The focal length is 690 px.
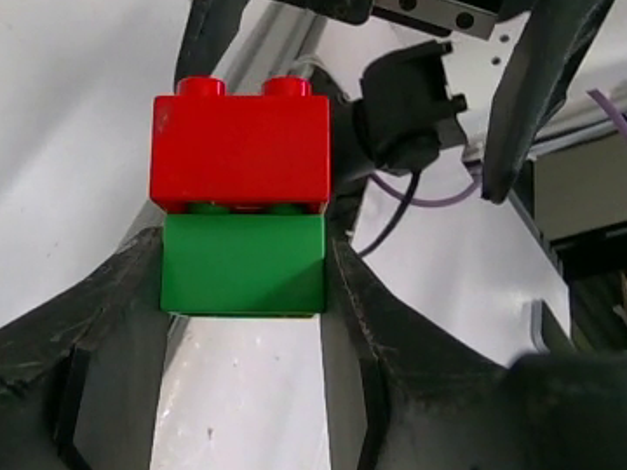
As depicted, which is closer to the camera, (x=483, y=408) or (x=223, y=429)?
(x=483, y=408)

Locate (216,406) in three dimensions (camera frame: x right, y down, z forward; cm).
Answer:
(-6.2, 10.8, 43.9)

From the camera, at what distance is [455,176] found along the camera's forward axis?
2.822 ft

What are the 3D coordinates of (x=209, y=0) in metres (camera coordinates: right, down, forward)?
(-0.026, -0.059, 0.167)

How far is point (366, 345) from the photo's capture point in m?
0.088

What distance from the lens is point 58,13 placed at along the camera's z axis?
16.73 inches

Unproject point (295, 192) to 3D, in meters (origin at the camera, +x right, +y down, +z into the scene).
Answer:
(-0.003, -0.008, 0.121)

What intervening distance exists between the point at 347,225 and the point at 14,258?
33.0 centimetres

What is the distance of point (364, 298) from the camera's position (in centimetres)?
10.6

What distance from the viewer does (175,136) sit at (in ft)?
0.393

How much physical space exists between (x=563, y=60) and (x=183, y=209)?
4.08 inches

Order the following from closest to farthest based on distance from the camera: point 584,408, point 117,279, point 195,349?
point 584,408 < point 117,279 < point 195,349

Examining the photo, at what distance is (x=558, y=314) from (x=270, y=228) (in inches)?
38.13

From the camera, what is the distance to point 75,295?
0.104 metres

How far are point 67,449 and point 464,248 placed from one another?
30.44 inches

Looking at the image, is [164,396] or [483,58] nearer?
[164,396]

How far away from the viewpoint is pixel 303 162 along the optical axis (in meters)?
0.122

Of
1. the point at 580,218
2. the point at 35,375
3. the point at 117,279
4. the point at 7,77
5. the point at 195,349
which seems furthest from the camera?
the point at 580,218

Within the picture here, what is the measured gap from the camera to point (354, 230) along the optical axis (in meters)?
0.637

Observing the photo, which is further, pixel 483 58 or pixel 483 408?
pixel 483 58

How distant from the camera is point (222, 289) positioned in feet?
0.414

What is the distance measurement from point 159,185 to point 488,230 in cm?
81.8

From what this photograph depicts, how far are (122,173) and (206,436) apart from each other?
17.3 cm
